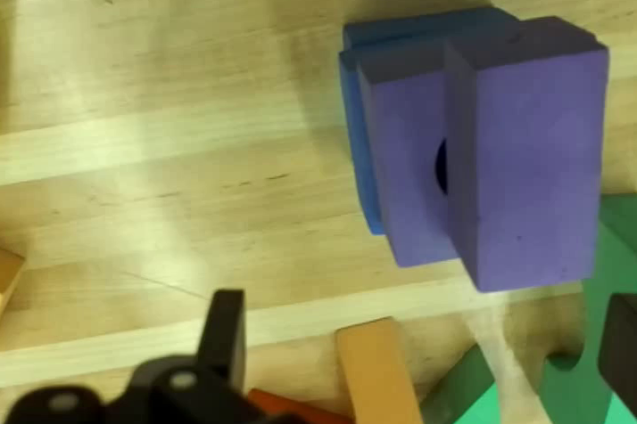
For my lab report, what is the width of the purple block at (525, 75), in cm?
4.6 centimetres
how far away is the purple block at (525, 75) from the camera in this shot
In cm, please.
18.2 centimetres
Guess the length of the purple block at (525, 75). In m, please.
0.086 metres
